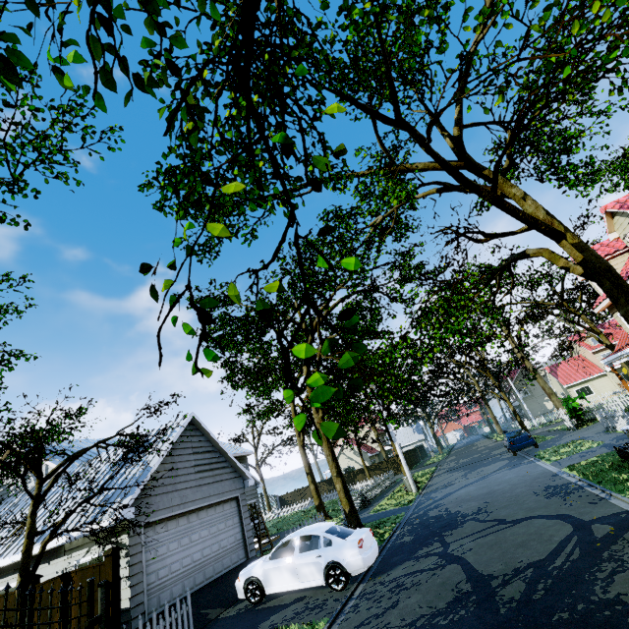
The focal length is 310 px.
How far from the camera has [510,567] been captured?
257 inches

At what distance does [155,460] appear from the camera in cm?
1147

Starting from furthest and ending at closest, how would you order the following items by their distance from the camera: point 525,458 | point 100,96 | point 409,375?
point 409,375 > point 525,458 > point 100,96

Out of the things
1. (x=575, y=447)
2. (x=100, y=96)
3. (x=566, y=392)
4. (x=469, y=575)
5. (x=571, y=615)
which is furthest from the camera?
(x=566, y=392)

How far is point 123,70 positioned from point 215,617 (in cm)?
1301

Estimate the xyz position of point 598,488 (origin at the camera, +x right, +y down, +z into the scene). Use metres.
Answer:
(8.59, 5.28, 9.52)

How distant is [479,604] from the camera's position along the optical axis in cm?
558

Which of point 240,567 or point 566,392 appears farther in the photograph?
point 566,392

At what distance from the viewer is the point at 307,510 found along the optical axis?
105 feet

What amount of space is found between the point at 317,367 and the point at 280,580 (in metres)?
7.48

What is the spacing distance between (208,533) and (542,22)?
16.7 metres

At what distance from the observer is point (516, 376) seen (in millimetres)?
62156

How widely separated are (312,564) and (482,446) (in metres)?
39.2

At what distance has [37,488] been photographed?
28.7 feet

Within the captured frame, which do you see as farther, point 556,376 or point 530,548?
point 556,376

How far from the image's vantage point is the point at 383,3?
154 inches

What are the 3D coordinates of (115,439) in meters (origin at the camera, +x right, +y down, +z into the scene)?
(-14.91, 9.39, 23.56)

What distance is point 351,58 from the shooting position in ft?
27.3

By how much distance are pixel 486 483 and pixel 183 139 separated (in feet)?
64.0

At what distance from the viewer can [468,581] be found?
657 cm

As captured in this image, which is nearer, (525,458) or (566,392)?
(525,458)

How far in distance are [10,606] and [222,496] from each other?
21.9 ft

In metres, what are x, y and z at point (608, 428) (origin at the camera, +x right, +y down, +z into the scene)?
(17.40, 6.77, 18.59)
